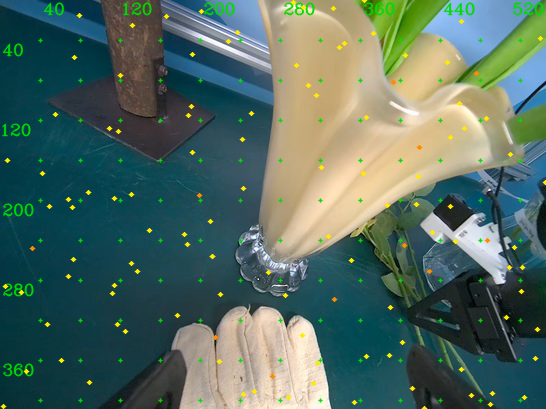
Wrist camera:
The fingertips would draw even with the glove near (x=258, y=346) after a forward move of 7 centimetres.
